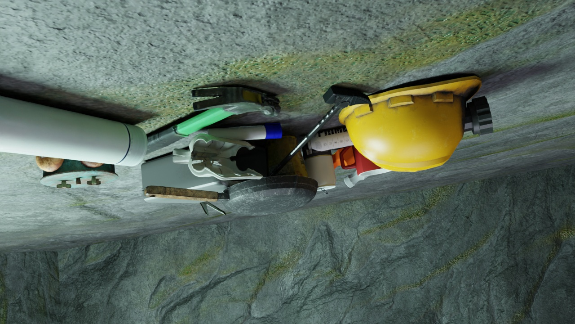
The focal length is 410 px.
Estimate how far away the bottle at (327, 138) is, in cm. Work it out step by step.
Opposite edges: (307, 144), (349, 135)
Actual span ≈ 8.9 cm
Span in pixels = √((349 - 307)² + (144 - 135)²) = 43 px
Depth = focal length × actual span / span in pixels = 410 × 8.9 / 43 = 84.9 cm
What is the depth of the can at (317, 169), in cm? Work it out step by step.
Opposite edges: (308, 144), (318, 190)
Actual span ≈ 10.5 cm
Span in pixels = √((318 - 308)² + (190 - 144)²) = 47 px
Depth = focal length × actual span / span in pixels = 410 × 10.5 / 47 = 91.6 cm
